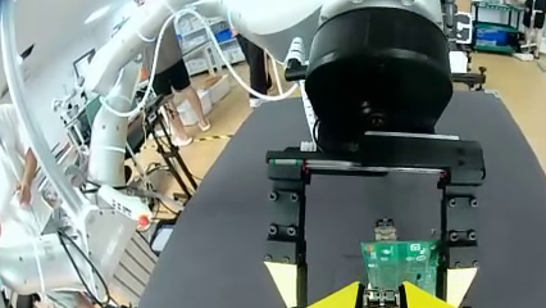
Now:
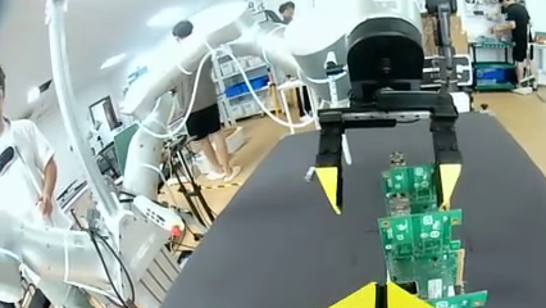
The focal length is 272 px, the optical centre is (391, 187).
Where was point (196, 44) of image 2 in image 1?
[157, 7]
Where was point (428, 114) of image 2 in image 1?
[441, 173]
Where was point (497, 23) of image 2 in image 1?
out of view
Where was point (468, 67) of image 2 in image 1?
[468, 25]
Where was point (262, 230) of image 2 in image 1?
[227, 237]
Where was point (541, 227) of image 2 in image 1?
[543, 268]
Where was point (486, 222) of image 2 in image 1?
[483, 255]
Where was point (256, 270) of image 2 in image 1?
[222, 293]
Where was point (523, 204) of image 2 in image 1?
[527, 233]
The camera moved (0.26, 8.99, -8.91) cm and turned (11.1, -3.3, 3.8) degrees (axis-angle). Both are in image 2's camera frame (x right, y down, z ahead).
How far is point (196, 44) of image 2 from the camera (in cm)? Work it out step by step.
Match in image 1: (157, 7)
Lens distortion: too large to triangulate
Depth by eye ~ 49.9 cm
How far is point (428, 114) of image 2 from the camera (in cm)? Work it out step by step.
Match in image 1: (441, 173)
Lens distortion: small
With the camera's turn undone = (441, 173) rotated by (-11.1, 3.3, -3.8) degrees = (459, 222)
Parallax in y = 222 - 114 = 108 px
Pixels from centre = 222 - 187 = 35 px
Depth = (focal length * move down - pixels from centre * move ahead) / parallax = (272 * 8.99 - 35 * (-8.91)) / 108 = (2445.28 - (-311.85)) / 108 = 2757.13 / 108 = 25.5 cm
